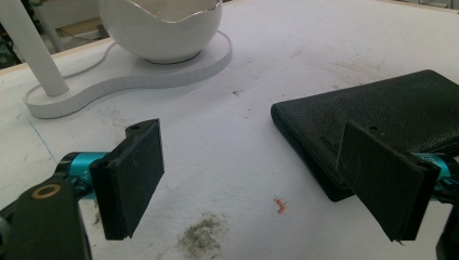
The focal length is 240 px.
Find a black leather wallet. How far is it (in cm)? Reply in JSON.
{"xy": [407, 105], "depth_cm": 20.5}
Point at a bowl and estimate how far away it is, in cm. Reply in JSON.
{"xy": [162, 29], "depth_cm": 22.8}
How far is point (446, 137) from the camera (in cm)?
17.6
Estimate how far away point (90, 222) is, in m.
0.14
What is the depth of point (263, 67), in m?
0.30
